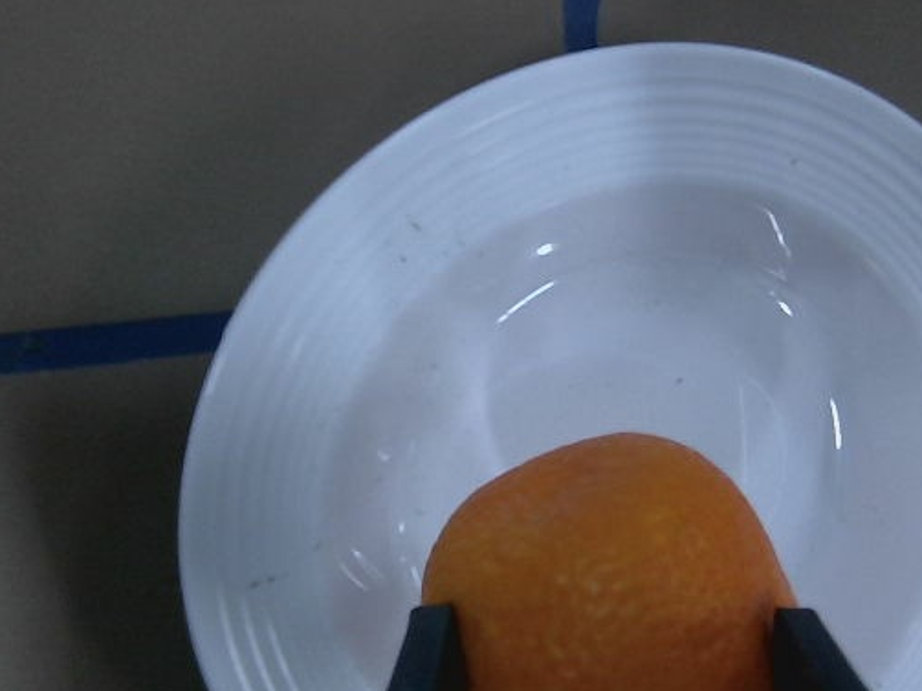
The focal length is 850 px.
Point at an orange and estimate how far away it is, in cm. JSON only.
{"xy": [609, 574], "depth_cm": 14.6}
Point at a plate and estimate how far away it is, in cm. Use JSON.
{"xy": [695, 244], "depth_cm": 21.0}
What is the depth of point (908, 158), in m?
0.202
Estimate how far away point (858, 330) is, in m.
0.223
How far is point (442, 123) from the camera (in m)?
0.178
